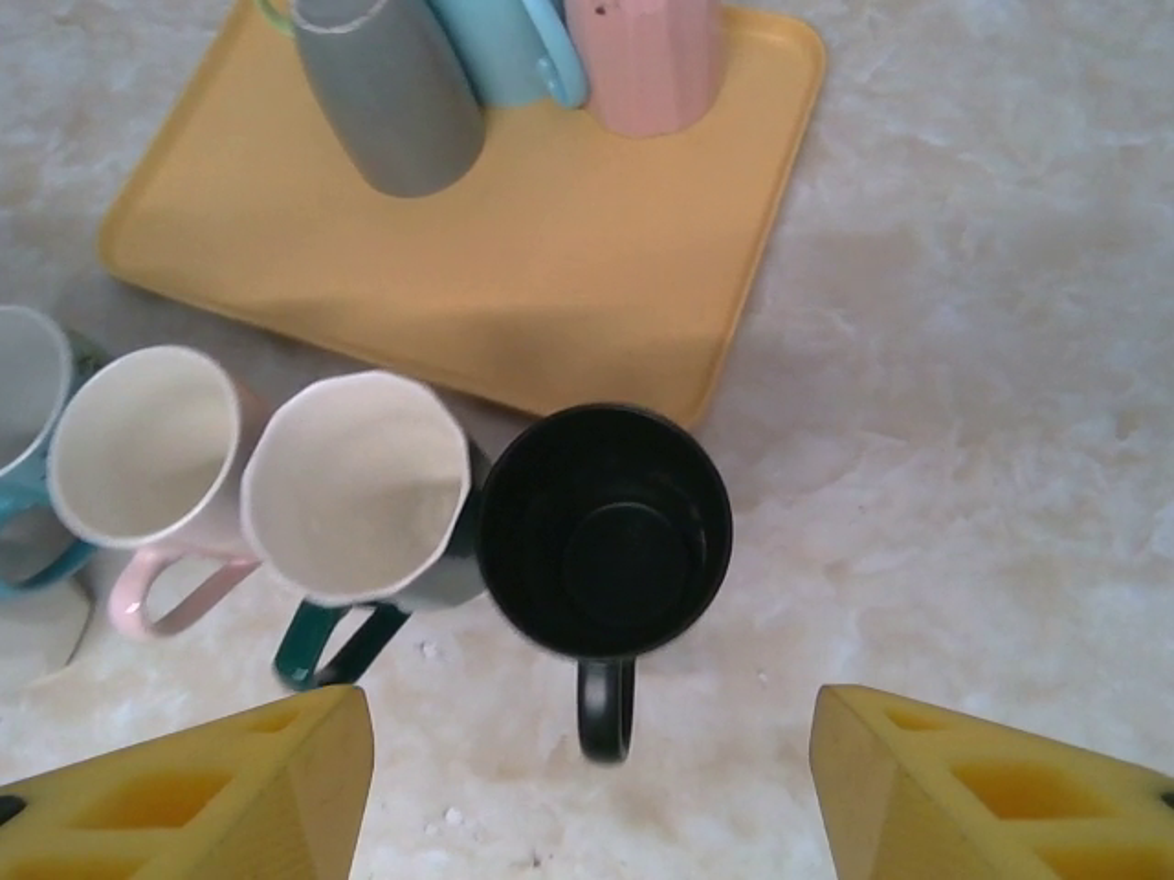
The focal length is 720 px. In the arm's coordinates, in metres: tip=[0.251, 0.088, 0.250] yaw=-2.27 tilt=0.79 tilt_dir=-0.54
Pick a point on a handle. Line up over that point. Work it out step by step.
Handle: pixel (606, 679)
Going straight down, the gripper lands at: (672, 698)
Offset right in the picture ≈ -0.019 m
Offset up in the picture ≈ 0.007 m
Picture right, in the arm's axes = (cos(yaw), sin(yaw)) = (cos(-2.27), sin(-2.27)) = (-0.644, -0.765)
Picture up, in the arm's axes = (-sin(yaw), cos(yaw)) = (0.765, -0.644)
Move = offset right * picture right + offset up * picture up = -0.019 * (-0.644, -0.765) + 0.007 * (0.765, -0.644) = (0.018, 0.010) m
New position = tip + move = (0.251, 0.088) + (0.018, 0.010) = (0.269, 0.098) m
Distance to move = sqrt(0.018^2 + 0.010^2) = 0.021 m
Lined up already (within 0.02 m)? 0.021 >= 0.02, so no
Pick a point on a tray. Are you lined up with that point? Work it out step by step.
Tray: pixel (580, 274)
Going straight down, the gripper lands at: (672, 698)
Offset right in the picture ≈ -0.040 m
Offset up in the picture ≈ 0.214 m
Picture right, in the arm's axes = (cos(yaw), sin(yaw)) = (cos(-2.27), sin(-2.27)) = (-0.644, -0.765)
Picture up, in the arm's axes = (-sin(yaw), cos(yaw)) = (0.765, -0.644)
Move = offset right * picture right + offset up * picture up = -0.040 * (-0.644, -0.765) + 0.214 * (0.765, -0.644) = (0.189, -0.107) m
New position = tip + move = (0.251, 0.088) + (0.189, -0.107) = (0.440, -0.019) m
Distance to move = sqrt(0.189^2 + (-0.107)^2) = 0.217 m
Lined up (within 0.02 m)? 0.217 >= 0.02, so no
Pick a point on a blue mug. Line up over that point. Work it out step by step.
Blue mug: pixel (516, 50)
Going straight down, the gripper lands at: (672, 698)
Offset right in the picture ≈ -0.069 m
Offset up in the picture ≈ 0.334 m
Picture right, in the arm's axes = (cos(yaw), sin(yaw)) = (cos(-2.27), sin(-2.27)) = (-0.644, -0.765)
Picture up, in the arm's axes = (-sin(yaw), cos(yaw)) = (0.765, -0.644)
Move = offset right * picture right + offset up * picture up = -0.069 * (-0.644, -0.765) + 0.334 * (0.765, -0.644) = (0.300, -0.162) m
New position = tip + move = (0.251, 0.088) + (0.300, -0.162) = (0.551, -0.074) m
Distance to move = sqrt(0.300^2 + (-0.162)^2) = 0.341 m
Lined up already (within 0.02 m)? 0.341 >= 0.02, so no
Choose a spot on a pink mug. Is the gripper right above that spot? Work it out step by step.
Pink mug: pixel (153, 448)
Going straight down, the gripper lands at: (672, 698)
Offset right in the picture ≈ -0.222 m
Offset up in the picture ≈ 0.105 m
Picture right, in the arm's axes = (cos(yaw), sin(yaw)) = (cos(-2.27), sin(-2.27)) = (-0.644, -0.765)
Picture up, in the arm's axes = (-sin(yaw), cos(yaw)) = (0.765, -0.644)
Move = offset right * picture right + offset up * picture up = -0.222 * (-0.644, -0.765) + 0.105 * (0.765, -0.644) = (0.223, 0.102) m
New position = tip + move = (0.251, 0.088) + (0.223, 0.102) = (0.474, 0.190) m
Distance to move = sqrt(0.223^2 + 0.102^2) = 0.245 m
Lined up (within 0.02 m)? 0.245 >= 0.02, so no
